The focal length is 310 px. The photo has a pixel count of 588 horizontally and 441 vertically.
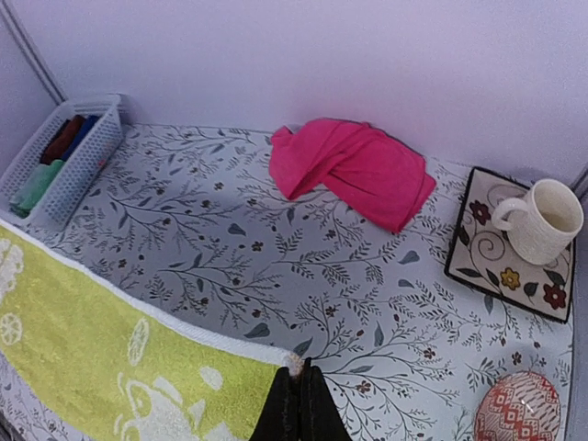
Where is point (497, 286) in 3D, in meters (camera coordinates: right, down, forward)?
(0.270, 0.090, 0.353)

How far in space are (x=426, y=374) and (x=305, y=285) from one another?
19.6cm

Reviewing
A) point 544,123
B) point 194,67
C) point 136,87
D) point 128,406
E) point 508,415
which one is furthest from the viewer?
point 136,87

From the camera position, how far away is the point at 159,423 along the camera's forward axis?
15.3 cm

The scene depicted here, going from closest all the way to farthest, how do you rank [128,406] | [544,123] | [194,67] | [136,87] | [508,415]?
[128,406] → [508,415] → [544,123] → [194,67] → [136,87]

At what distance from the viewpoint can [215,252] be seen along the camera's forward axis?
45.6 cm

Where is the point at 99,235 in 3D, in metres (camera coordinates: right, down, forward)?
(-0.363, 0.032, 0.503)

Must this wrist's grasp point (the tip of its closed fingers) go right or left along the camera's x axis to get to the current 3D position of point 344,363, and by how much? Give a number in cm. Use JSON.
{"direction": "right", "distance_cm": 5.7}

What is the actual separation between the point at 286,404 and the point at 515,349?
402 mm

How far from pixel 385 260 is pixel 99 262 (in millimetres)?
468

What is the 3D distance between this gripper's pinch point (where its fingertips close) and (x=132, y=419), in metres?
0.154

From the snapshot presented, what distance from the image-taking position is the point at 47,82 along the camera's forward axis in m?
0.584

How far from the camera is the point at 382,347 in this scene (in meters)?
0.352

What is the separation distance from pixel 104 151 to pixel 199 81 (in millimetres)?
270

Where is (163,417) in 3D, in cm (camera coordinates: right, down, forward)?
(-8.0, 12.0, 15.2)

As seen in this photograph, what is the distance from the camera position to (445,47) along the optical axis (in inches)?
13.20

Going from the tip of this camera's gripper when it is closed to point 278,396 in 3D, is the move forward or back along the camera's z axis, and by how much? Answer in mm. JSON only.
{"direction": "back", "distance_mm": 20}

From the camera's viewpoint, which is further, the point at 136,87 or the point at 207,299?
the point at 136,87

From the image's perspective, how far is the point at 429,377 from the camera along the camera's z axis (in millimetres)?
323

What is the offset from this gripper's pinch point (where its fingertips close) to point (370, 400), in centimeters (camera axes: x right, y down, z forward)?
(8.7, 16.1, 22.6)

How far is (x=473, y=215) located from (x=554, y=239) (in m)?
0.131

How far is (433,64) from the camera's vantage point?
0.363m

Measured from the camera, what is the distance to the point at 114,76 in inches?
21.71

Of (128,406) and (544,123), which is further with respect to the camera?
(544,123)

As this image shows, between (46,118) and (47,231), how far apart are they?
0.335m

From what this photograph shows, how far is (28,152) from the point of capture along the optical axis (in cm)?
56.0

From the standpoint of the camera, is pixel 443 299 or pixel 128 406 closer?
pixel 128 406
